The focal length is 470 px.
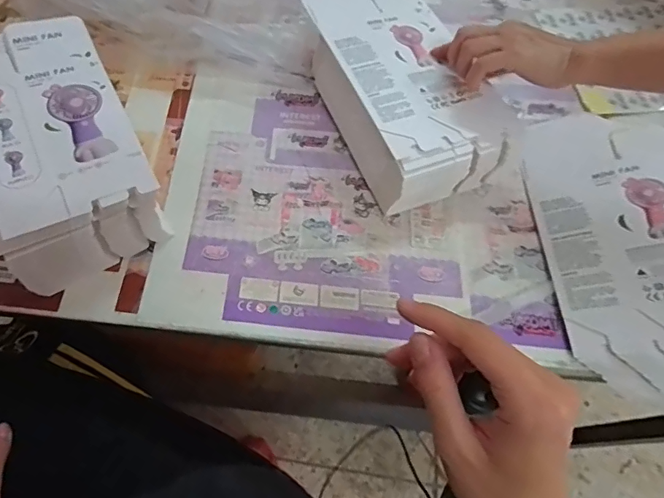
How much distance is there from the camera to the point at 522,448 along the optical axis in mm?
240

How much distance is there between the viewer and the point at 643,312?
442mm

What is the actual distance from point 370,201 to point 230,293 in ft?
0.57

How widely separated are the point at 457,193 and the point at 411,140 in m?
0.09

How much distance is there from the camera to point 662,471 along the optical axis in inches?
44.88

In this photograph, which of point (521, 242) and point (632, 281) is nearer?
point (632, 281)

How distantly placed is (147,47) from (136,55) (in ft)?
0.06

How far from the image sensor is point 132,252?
0.44 m

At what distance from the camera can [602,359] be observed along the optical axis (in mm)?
443

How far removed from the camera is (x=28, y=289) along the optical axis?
0.40 metres

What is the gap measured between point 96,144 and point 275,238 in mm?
191

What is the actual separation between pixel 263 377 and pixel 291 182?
0.71 m

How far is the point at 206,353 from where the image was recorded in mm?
926

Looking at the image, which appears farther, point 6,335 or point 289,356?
point 289,356

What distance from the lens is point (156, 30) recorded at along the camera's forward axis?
0.51 meters

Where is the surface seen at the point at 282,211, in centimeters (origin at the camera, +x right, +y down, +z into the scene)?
(-5.4, -3.9, 48.2)

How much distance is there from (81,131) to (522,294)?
435mm

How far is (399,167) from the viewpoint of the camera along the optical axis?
44.7 centimetres

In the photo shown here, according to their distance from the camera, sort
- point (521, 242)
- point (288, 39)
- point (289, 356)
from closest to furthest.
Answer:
point (521, 242), point (288, 39), point (289, 356)

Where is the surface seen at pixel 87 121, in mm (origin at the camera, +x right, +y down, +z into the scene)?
(-229, -119, 405)

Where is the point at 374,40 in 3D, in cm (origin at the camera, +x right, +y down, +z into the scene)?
(4.2, -22.3, 50.7)

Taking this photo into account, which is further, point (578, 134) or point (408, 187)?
point (578, 134)

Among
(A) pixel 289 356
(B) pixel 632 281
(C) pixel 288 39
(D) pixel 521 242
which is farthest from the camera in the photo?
(A) pixel 289 356
